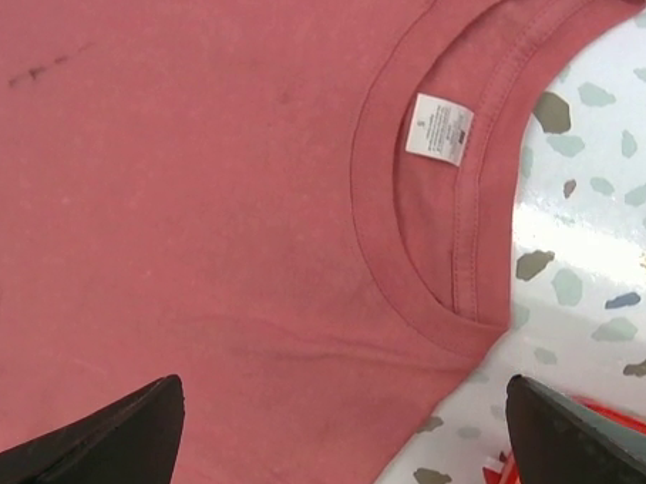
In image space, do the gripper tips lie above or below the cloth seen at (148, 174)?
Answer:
below
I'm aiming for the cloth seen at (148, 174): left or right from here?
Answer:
left
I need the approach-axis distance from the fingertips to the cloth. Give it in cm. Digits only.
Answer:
16.2
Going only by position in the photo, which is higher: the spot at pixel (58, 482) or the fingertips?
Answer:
the fingertips
